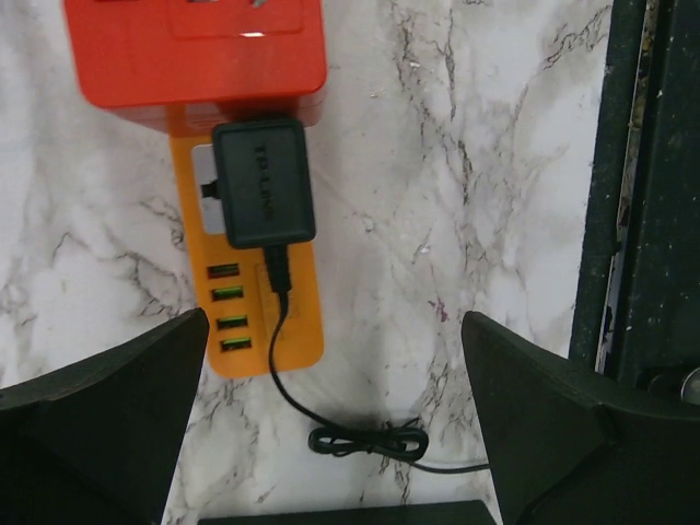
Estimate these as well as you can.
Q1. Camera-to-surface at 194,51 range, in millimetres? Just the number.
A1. 100

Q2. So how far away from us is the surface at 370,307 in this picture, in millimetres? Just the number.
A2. 215

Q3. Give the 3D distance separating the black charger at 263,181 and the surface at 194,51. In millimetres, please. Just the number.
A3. 35

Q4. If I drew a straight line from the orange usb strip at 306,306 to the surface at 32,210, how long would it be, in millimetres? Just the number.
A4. 128

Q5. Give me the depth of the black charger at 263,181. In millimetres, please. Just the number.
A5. 119

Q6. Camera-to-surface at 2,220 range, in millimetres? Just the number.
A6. 184

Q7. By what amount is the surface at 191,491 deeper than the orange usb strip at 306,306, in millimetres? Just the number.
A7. 44

